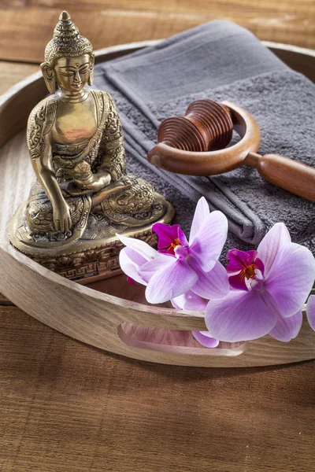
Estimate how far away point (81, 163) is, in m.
1.03
